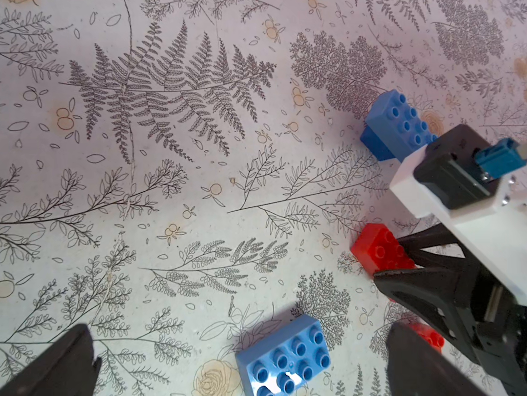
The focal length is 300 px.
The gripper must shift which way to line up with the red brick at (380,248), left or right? right
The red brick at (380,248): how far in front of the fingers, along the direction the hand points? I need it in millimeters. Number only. 136
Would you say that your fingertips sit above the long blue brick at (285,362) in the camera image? yes
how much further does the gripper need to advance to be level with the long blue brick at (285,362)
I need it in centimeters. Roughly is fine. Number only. 6
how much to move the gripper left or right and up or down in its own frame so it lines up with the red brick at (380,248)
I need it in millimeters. 114 to the right, 89 down
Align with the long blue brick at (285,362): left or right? right
